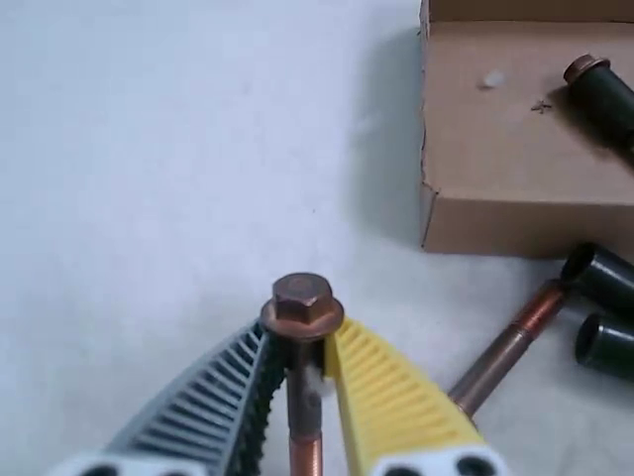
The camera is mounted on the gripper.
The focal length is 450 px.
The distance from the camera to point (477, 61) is 10 inches.
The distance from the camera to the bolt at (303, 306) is 4 inches.
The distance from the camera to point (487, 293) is 7 inches.
